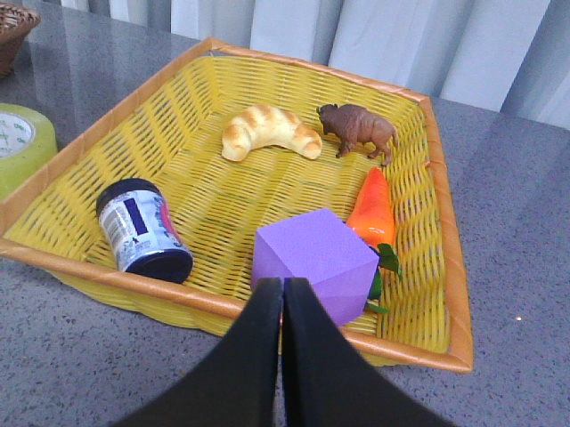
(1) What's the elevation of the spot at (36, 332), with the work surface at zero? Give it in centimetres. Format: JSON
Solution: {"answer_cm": 0.0}
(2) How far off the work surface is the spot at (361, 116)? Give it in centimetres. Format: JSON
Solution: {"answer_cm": 6.2}
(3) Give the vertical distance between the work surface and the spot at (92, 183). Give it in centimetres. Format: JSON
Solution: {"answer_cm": 5.0}
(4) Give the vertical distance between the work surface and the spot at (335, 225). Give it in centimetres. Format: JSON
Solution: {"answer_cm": 6.9}
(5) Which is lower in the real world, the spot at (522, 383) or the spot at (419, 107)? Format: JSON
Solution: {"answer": "spot at (522, 383)"}
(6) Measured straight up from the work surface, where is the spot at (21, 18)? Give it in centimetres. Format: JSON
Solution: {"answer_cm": 6.5}
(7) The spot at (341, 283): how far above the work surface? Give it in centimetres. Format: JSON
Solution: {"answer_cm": 6.1}
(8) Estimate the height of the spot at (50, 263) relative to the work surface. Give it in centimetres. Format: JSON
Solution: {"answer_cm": 7.8}
